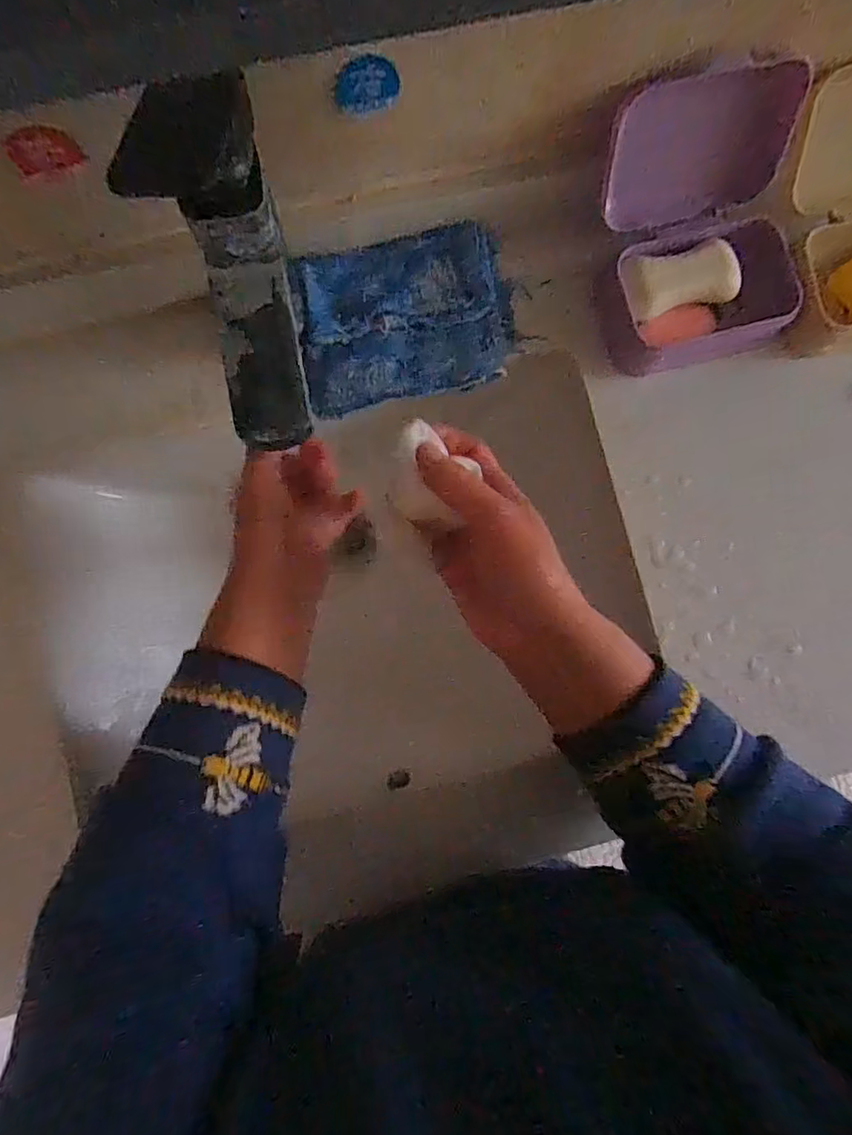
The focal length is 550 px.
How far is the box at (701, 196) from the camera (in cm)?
38.6
